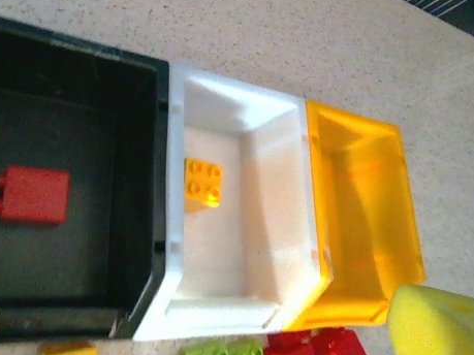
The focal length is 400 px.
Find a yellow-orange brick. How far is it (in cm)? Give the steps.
Position in the image: (203, 184)
Endpoints: (203, 161), (203, 208)
Apparent size = 208 - 161 = 47 px
Physical size ≈ 3.6 cm
Distance from the camera = focal length · physical size / apparent size = 400 · 3.6 / 47 = 30.6 cm
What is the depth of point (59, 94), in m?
0.296
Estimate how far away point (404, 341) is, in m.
0.086
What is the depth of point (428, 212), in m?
0.493
